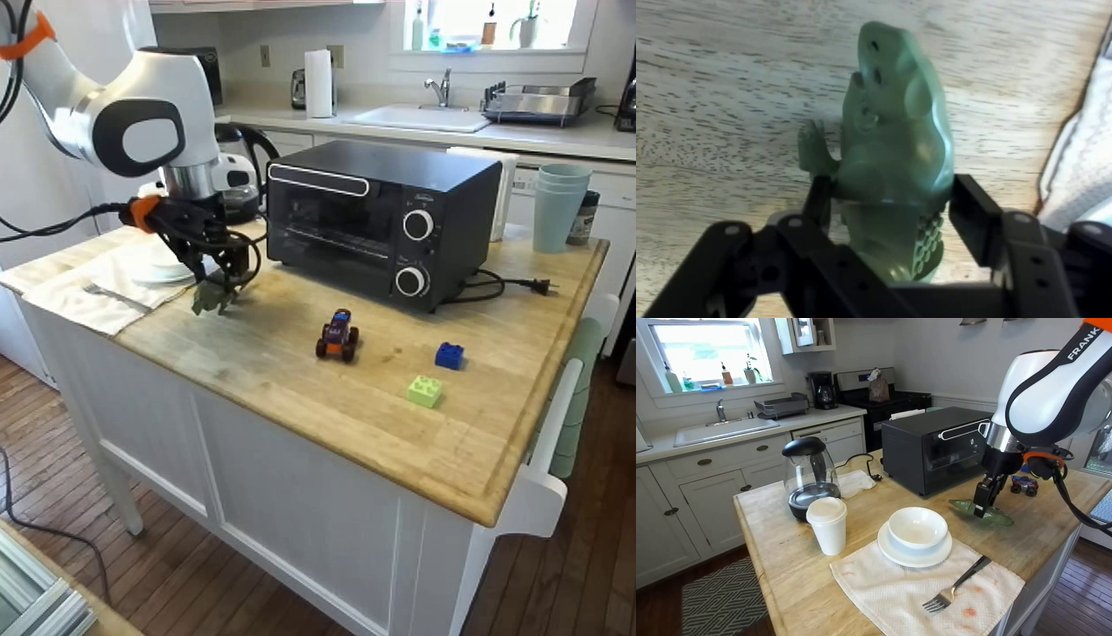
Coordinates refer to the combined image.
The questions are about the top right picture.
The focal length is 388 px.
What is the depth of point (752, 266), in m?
0.110
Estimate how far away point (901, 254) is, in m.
0.151
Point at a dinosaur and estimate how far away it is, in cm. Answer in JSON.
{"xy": [896, 131], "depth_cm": 14.2}
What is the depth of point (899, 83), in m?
0.139
